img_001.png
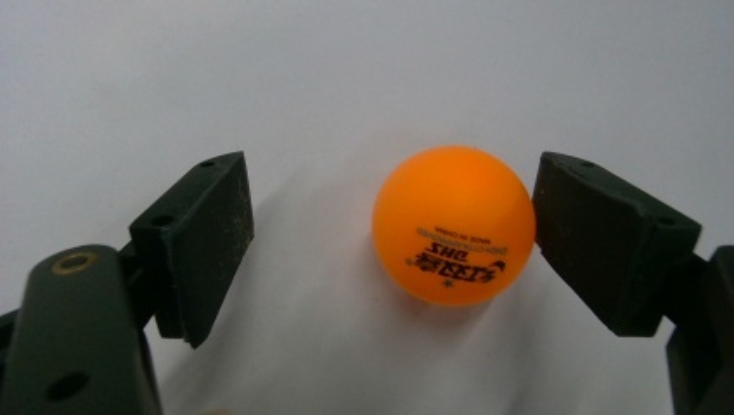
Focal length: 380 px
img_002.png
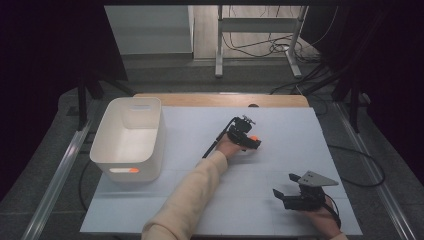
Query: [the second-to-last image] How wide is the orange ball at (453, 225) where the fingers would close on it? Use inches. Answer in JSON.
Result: {"value_in": 1.4}
